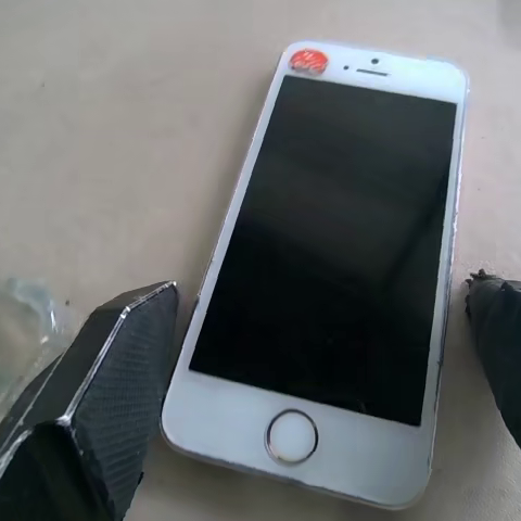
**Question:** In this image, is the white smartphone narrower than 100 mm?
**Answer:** yes

